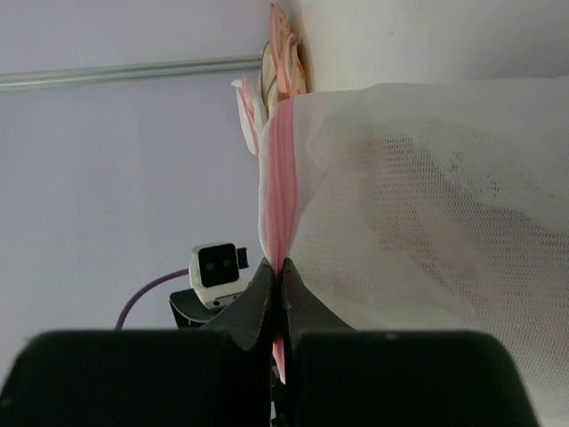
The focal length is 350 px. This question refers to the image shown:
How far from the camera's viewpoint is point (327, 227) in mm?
164

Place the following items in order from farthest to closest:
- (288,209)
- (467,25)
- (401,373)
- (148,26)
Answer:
(148,26) → (467,25) → (288,209) → (401,373)

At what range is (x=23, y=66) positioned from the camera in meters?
0.831

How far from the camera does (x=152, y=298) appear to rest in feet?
2.712

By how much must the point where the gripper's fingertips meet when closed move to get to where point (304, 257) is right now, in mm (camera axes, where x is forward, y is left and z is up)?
(13, -12, 1)

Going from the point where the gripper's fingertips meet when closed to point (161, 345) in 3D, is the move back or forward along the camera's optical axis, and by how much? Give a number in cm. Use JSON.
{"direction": "back", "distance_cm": 11.6}

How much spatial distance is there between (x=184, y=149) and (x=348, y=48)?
0.565m

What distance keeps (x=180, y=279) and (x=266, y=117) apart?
435mm

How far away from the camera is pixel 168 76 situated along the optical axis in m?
0.916

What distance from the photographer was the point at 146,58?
34.43 inches

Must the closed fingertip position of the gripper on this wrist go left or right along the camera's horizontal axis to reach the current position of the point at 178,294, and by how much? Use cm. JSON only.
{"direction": "left", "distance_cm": 9.0}

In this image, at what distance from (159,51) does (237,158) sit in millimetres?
326

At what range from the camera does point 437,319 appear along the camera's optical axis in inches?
5.69

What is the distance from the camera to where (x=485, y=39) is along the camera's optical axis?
0.712 ft

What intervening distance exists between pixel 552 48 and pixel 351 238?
143 millimetres

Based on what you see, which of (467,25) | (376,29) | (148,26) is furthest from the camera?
(148,26)

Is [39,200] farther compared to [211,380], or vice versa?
[39,200]

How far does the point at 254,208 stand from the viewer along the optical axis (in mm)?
890

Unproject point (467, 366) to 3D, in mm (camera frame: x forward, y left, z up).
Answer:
(32, -17, -14)

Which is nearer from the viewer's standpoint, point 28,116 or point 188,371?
point 188,371

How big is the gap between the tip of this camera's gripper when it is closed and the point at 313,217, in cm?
3.0

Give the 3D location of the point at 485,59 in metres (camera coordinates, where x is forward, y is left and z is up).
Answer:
(0.219, -0.129, 0.099)

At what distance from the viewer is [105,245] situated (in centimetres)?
82.7

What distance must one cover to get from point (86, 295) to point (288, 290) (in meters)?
0.853

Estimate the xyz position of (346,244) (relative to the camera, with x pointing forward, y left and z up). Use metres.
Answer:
(0.161, -0.029, -0.014)

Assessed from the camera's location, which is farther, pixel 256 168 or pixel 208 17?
pixel 256 168

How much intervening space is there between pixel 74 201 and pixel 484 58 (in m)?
0.886
